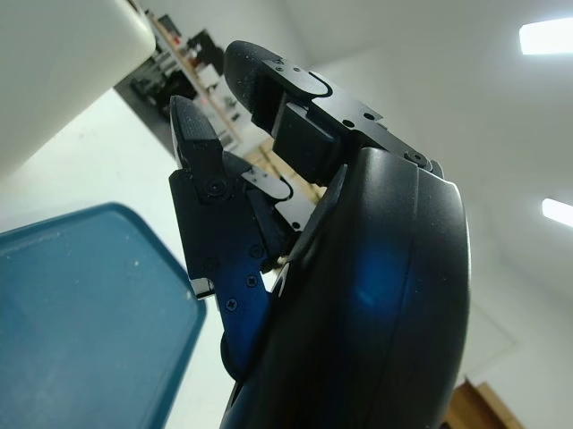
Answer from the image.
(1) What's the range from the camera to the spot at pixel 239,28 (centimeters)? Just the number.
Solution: 355.5
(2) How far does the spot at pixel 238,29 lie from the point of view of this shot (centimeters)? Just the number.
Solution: 355.3
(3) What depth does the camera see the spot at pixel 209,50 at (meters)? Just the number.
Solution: 3.281
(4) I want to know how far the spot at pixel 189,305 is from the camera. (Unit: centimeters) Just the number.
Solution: 32.5
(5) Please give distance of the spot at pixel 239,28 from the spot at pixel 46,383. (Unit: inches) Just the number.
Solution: 167.3
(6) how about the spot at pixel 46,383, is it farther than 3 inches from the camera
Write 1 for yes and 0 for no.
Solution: 1
